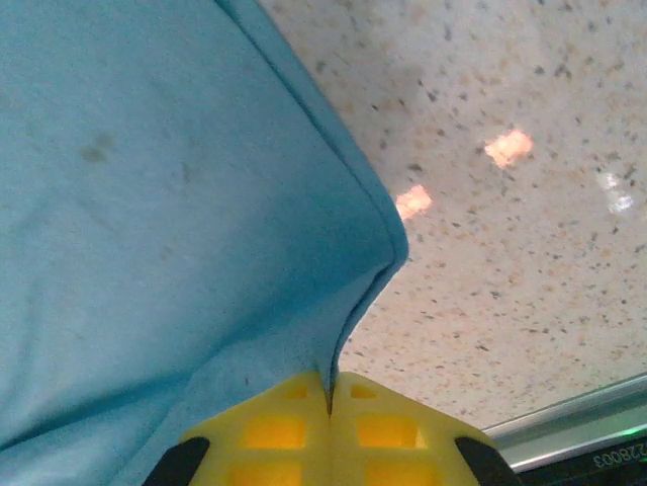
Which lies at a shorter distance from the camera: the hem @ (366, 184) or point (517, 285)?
the hem @ (366, 184)
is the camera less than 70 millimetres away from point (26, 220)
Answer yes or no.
no
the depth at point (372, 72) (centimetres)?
11.4 centimetres
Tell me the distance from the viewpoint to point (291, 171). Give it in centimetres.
13.0 centimetres
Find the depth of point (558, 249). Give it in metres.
0.147 metres
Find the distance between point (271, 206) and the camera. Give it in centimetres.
13.6 centimetres
